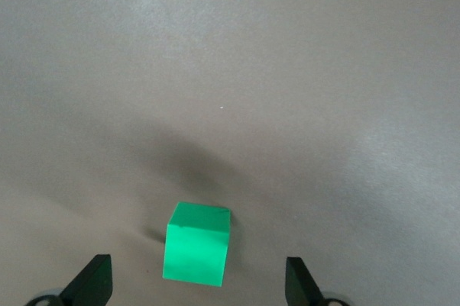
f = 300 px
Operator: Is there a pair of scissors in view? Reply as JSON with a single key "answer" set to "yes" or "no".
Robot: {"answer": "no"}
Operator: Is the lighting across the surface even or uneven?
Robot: Uneven, with soft shadows and brighter patches
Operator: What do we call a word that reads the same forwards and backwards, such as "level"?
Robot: A word that reads the same in both directions is called a palindrome.
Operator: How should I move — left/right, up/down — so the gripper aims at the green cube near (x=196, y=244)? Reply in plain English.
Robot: Correction is 0.000 meters left and 0.022 meters up.
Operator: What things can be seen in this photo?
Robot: A green block, two black gripper fingers, a grey surface
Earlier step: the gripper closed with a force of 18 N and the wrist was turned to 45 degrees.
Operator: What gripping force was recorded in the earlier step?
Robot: 18 N
